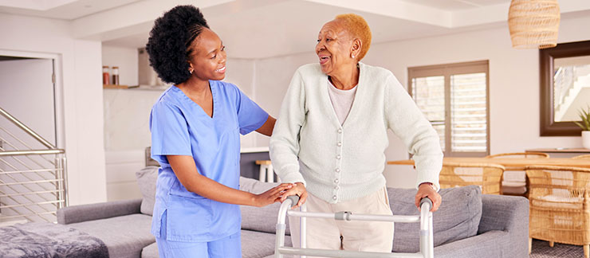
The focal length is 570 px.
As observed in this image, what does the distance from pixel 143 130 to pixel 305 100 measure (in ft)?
24.6

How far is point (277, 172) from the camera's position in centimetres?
162

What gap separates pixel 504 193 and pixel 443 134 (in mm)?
3103

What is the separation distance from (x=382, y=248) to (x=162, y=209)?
0.64 meters

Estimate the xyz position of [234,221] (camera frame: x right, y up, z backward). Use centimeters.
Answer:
(-18, -27, -167)

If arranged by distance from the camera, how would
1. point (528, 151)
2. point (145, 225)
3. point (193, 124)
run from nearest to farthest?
point (193, 124) < point (145, 225) < point (528, 151)

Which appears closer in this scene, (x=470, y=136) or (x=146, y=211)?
(x=146, y=211)

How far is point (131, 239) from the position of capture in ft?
11.2

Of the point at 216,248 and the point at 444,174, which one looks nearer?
the point at 216,248

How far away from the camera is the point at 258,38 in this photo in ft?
26.4

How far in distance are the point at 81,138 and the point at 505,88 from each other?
5283 millimetres

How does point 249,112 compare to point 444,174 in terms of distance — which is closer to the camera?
point 249,112

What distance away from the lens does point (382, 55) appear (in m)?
8.44

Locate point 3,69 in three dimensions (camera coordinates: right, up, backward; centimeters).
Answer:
(-363, 74, -711)

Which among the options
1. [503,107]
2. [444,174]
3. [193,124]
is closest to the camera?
[193,124]

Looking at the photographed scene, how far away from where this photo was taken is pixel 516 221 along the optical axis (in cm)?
248

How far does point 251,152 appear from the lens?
710 cm

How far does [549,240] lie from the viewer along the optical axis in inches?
179

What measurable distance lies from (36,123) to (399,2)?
453cm

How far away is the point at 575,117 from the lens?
670cm

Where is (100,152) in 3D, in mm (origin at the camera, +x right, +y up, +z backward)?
(-2384, -289, -7004)

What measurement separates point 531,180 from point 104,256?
124 inches

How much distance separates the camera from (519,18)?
4.81 meters
